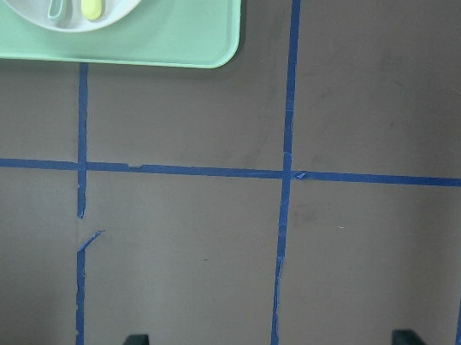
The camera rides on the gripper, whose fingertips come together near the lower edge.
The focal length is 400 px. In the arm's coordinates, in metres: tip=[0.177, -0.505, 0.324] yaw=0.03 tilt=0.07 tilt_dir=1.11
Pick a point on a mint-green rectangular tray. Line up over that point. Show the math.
Mint-green rectangular tray: pixel (188, 30)
Spot straight below the gripper: (242, 235)
Gap right in the image ≈ -0.056 m
Gap up in the image ≈ 0.241 m
Image right, in the arm's axes = (cos(yaw), sin(yaw)) = (cos(0.03), sin(0.03)) = (1.000, 0.030)
Image up, in the arm's axes = (-sin(yaw), cos(yaw)) = (-0.030, 1.000)
Move = gap right × image right + gap up × image up = -0.056 × (1.000, 0.030) + 0.241 × (-0.030, 1.000) = (-0.063, 0.239) m
Goal = tip + move = (0.177, -0.505) + (-0.063, 0.239) = (0.114, -0.266) m
Length of the move = √((-0.063)² + 0.239²) = 0.247 m
Already lined up (within 0.02 m)? 0.247 ≥ 0.02, so no
